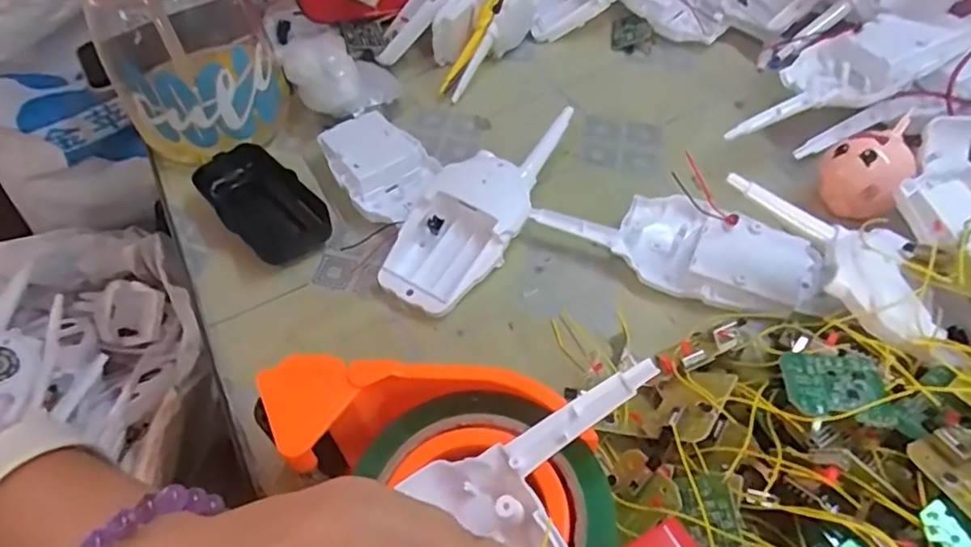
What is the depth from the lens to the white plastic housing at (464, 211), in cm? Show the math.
Edge pixels: (562, 111), (445, 314)
Physical size across the view ~ 14.4 cm
Size in pixels = sqrt((562 - 445)**2 + (314 - 111)**2) = 234 px
Focal length ~ 630 px
Depth = focal length * physical size / size in pixels = 630 * 14.4 / 234 = 38.8 cm
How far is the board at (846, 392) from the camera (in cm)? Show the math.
Edge pixels: (780, 358), (896, 424)
Physical size across the view ~ 5.8 cm
Size in pixels = sqrt((896 - 780)**2 + (424 - 358)**2) = 133 px
Depth = focal length * physical size / size in pixels = 630 * 5.8 / 133 = 27.5 cm
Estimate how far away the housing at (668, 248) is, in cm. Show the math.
Edge pixels: (532, 209), (842, 309)
Physical size across the view ~ 19.0 cm
Size in pixels = sqrt((842 - 532)**2 + (309 - 209)**2) = 326 px
Depth = focal length * physical size / size in pixels = 630 * 19.0 / 326 = 36.7 cm
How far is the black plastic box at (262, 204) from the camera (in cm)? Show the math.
Edge pixels: (216, 154), (311, 251)
Physical size across the view ~ 9.2 cm
Size in pixels = sqrt((311 - 216)**2 + (251 - 154)**2) = 136 px
Depth = focal length * physical size / size in pixels = 630 * 9.2 / 136 = 42.6 cm
